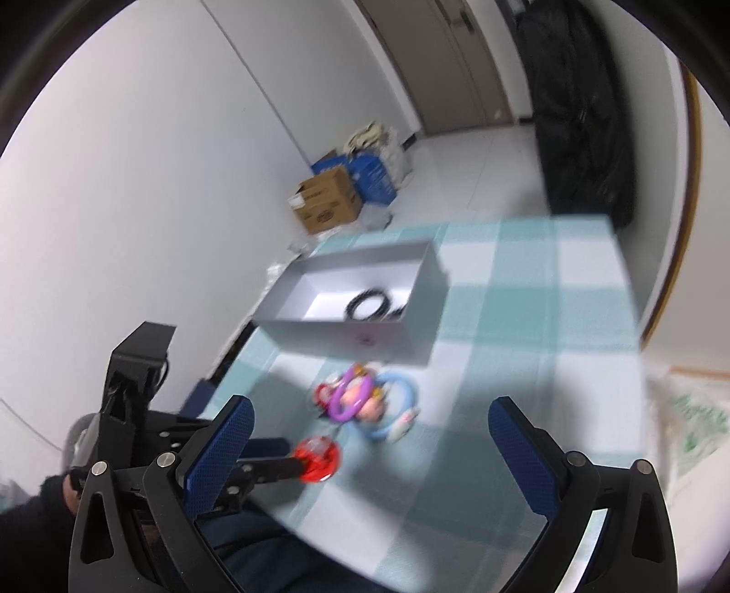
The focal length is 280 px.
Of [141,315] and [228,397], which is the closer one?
[228,397]

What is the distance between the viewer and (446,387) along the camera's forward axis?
211 mm

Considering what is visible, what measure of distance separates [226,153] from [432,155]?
4.777 feet

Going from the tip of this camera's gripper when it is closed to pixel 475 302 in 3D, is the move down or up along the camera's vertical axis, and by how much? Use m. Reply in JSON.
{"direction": "up", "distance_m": 0.050}

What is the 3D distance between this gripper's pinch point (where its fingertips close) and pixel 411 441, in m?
0.089

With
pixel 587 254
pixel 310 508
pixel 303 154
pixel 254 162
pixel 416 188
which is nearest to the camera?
pixel 310 508

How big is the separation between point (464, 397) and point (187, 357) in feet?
3.615

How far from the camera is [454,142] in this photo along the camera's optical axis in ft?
6.128

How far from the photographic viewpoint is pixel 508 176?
1207 millimetres

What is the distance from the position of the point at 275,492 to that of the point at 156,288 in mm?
980

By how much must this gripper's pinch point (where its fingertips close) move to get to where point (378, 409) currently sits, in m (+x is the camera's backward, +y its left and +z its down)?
(-0.079, -0.003, 0.035)

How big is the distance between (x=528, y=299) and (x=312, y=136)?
1.534 m

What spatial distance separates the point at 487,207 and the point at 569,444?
117.8cm

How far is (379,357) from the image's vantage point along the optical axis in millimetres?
243

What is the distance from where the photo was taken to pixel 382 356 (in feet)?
0.785

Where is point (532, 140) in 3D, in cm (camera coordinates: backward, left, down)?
(-141.7, -109.7, -120.5)

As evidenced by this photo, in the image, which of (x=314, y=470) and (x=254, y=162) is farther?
(x=254, y=162)

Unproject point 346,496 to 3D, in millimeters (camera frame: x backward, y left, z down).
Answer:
(-180, 20, 135)

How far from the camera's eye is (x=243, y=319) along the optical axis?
114.5cm

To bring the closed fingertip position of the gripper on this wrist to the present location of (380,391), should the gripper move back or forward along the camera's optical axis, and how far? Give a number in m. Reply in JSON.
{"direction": "forward", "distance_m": 0.091}

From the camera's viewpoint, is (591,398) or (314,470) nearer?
(591,398)

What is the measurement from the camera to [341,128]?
1471 mm

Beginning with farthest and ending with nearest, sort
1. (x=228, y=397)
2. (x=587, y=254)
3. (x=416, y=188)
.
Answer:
1. (x=416, y=188)
2. (x=228, y=397)
3. (x=587, y=254)

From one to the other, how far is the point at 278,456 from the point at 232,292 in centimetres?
103.9

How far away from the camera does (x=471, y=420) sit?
7.23 inches

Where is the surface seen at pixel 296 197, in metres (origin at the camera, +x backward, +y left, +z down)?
(-1.152, 0.342, -0.533)

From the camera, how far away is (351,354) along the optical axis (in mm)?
256
